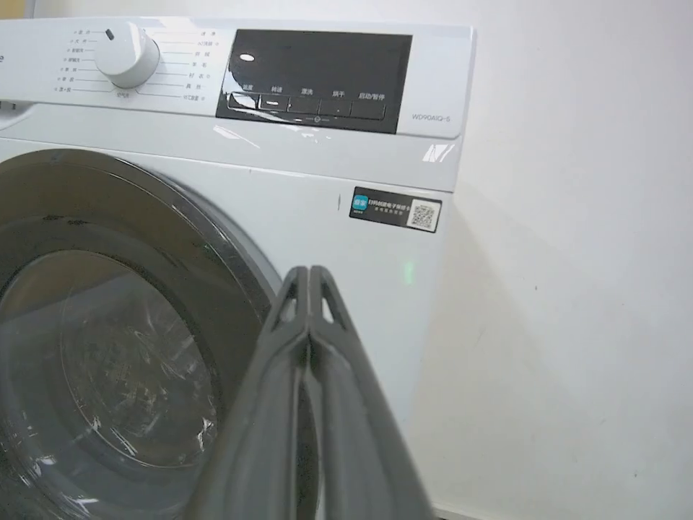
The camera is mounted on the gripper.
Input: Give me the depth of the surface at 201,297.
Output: Approx. 27.3 cm
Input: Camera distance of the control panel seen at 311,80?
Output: Approx. 29.4 cm
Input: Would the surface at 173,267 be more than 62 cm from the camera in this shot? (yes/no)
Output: No
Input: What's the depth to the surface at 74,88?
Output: Approx. 30.7 cm
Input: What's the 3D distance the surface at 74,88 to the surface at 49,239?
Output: Approx. 15.0 cm
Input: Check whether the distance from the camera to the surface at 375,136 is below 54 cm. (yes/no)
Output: Yes
